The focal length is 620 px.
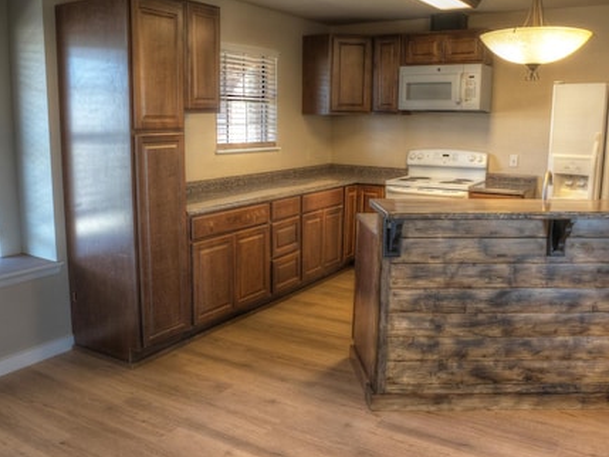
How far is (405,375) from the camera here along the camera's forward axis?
3.24 metres

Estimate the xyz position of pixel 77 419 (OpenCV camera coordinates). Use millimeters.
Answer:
(-1124, 947, 3002)

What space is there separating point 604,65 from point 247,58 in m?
2.97

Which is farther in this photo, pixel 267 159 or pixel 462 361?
pixel 267 159

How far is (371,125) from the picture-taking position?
21.0ft

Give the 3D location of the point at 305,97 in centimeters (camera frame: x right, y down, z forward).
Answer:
(1, -126, 601)

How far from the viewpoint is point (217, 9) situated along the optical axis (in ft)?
13.6

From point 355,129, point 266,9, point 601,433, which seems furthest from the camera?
point 355,129

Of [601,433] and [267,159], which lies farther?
[267,159]

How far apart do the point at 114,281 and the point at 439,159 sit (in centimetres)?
355

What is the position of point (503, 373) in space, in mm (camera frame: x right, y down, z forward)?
(1009, 744, 3296)

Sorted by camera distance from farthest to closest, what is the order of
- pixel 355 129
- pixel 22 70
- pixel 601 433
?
pixel 355 129
pixel 22 70
pixel 601 433

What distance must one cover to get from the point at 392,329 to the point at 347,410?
1.57 ft

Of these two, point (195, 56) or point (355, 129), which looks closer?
point (195, 56)

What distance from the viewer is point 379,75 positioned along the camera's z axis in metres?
5.90

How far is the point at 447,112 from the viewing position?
606cm

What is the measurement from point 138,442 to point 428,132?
433cm

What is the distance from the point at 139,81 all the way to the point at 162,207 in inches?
29.7

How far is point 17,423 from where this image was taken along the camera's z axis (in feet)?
9.64

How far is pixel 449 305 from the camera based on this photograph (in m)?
3.22

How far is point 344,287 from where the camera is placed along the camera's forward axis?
217 inches

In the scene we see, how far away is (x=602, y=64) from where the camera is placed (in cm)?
544

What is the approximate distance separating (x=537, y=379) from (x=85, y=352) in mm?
2626
